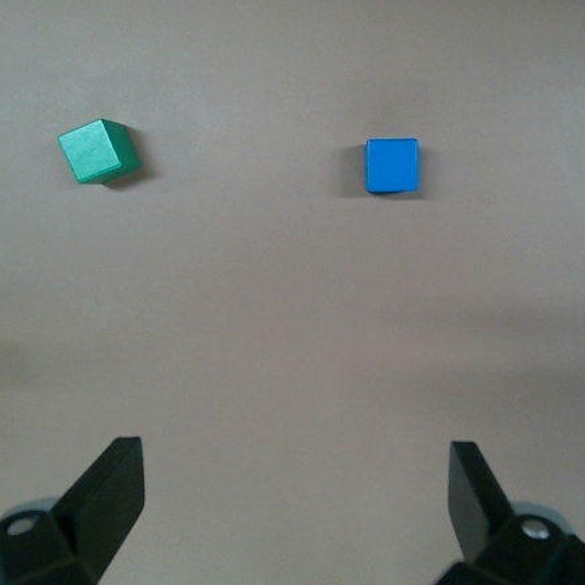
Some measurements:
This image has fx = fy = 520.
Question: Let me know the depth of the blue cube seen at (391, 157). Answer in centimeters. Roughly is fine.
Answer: 50

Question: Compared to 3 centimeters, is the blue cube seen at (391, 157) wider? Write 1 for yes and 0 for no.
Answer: 1

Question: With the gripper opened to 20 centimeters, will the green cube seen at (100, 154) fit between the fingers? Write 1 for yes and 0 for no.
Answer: 1

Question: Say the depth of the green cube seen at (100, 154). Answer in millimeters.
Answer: 500

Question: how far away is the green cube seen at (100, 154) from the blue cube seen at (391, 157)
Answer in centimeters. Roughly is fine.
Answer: 28

